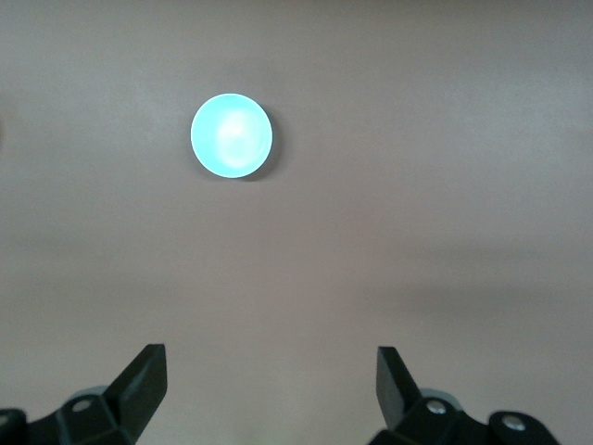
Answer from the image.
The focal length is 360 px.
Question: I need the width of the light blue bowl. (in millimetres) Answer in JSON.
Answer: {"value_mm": 119}

